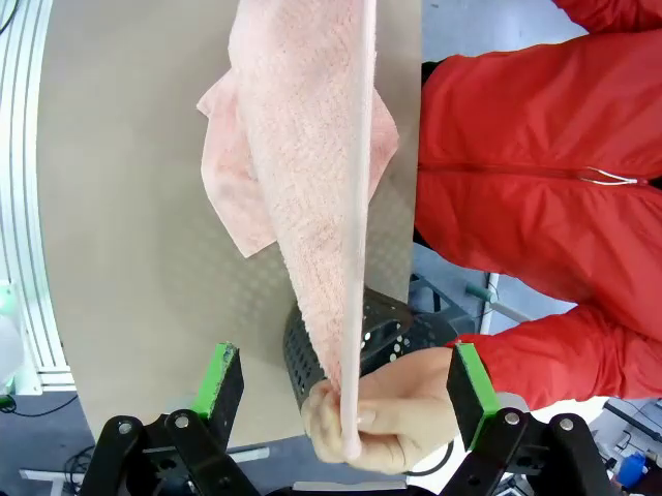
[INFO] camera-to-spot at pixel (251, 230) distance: 54.2 cm
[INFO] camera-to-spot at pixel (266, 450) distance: 168.9 cm
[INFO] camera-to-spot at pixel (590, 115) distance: 34.6 cm
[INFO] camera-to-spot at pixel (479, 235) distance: 55.6 cm
